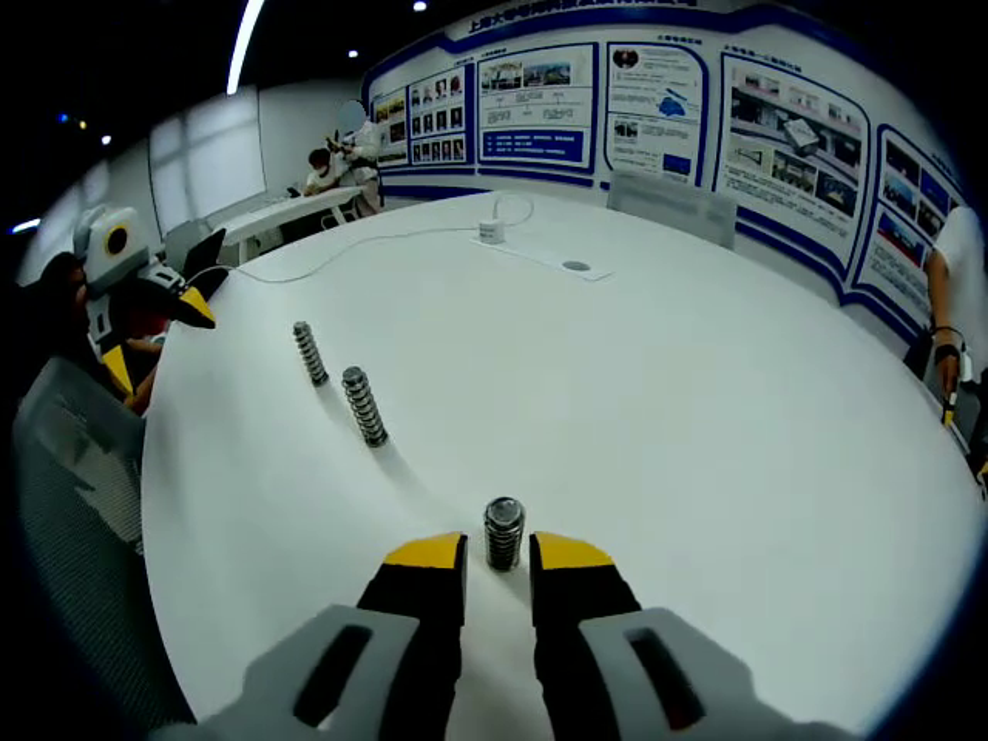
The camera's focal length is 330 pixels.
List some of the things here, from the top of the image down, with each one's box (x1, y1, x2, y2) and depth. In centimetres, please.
- gray mesh chair: [607, 173, 736, 250]; 75.2 cm
- white desk: [216, 187, 361, 264]; 136.6 cm
- white power adapter: [479, 218, 505, 244]; 50.4 cm
- metal spring: [293, 321, 329, 386]; 22.9 cm
- metal spring: [343, 366, 387, 448]; 17.0 cm
- metal spring: [483, 497, 525, 571]; 10.8 cm

